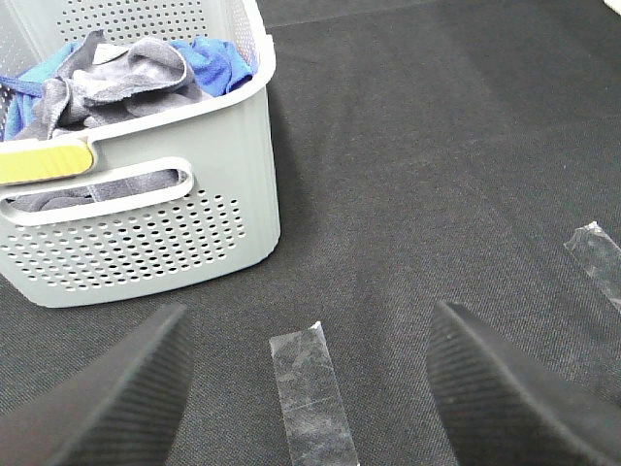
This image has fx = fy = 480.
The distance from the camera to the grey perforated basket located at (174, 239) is 14 inches.
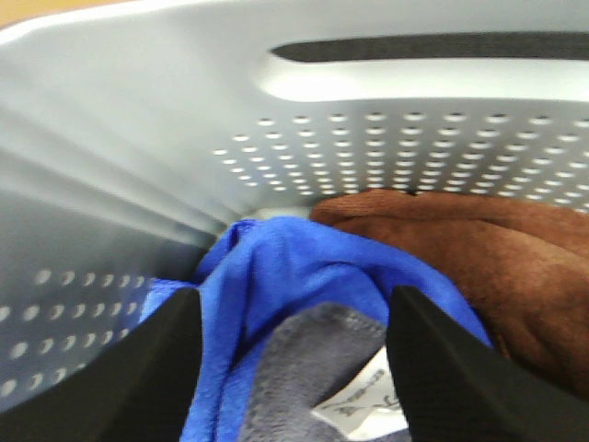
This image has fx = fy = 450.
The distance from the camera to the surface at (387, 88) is 4 inches.
